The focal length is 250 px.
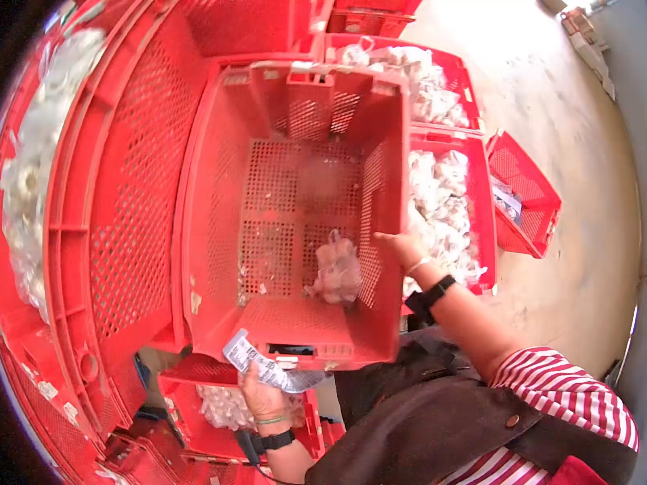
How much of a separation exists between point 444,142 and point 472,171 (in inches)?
6.61

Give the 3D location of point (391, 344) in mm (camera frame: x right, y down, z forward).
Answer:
(126, 197, 437)

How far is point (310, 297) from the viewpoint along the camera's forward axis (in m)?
0.72

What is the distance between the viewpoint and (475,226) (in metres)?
0.84

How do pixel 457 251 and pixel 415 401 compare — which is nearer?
pixel 415 401

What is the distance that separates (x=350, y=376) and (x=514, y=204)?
1283 millimetres

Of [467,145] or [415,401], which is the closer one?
[415,401]

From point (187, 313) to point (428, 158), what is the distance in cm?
81.9

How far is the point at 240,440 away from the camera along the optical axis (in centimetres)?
30.9

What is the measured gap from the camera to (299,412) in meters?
0.87

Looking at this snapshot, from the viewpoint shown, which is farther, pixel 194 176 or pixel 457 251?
pixel 457 251

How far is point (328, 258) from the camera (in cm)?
69.6

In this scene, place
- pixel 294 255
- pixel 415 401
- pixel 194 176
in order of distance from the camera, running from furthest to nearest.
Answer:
pixel 294 255 → pixel 194 176 → pixel 415 401

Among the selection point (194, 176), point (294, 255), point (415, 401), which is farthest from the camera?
point (294, 255)

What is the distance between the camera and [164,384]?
71.1cm

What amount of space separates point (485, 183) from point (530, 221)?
67.1 centimetres

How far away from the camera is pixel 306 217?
2.432 ft

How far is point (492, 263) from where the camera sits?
76.1 cm

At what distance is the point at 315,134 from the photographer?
689 mm

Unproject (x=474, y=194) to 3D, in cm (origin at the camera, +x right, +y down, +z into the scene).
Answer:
(58.5, -19.5, 83.2)

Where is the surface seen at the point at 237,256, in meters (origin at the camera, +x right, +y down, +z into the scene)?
(-0.258, 0.040, 0.708)

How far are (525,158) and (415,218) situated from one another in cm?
83.4

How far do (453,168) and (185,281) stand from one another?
0.86 m
